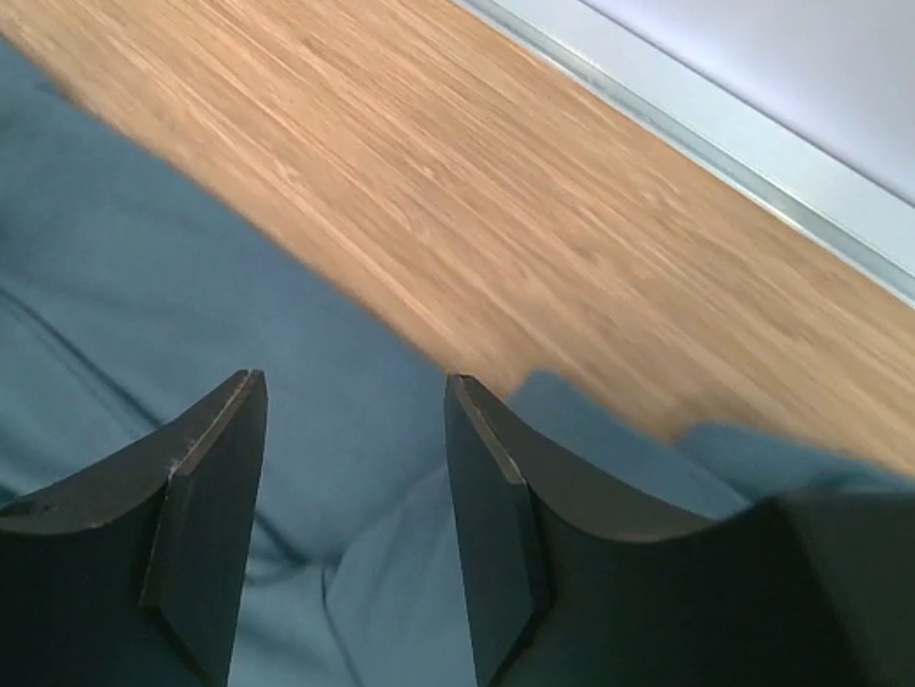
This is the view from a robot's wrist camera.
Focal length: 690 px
<question>how far left or right do the fingers have to go to be in line with the blue cloth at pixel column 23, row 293
I need it in mm. Return JSON. Positive means right.</question>
<answer>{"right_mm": -152}</answer>
<question>The blue cloth — how far ahead of the fingertips along the approach axis? I need it in mm. Return JSON.</question>
<answer>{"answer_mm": 120}</answer>
